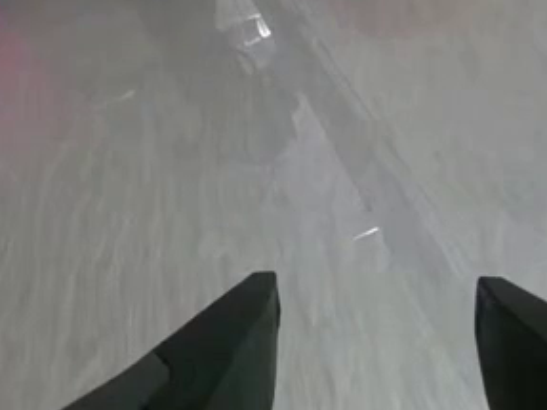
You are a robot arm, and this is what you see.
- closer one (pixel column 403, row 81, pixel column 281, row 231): pixel column 281, row 231
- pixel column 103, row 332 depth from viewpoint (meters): 0.24
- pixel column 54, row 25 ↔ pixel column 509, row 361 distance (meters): 0.47
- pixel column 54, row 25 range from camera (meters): 0.48
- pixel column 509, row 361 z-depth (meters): 0.09
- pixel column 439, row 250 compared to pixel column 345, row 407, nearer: pixel column 345, row 407
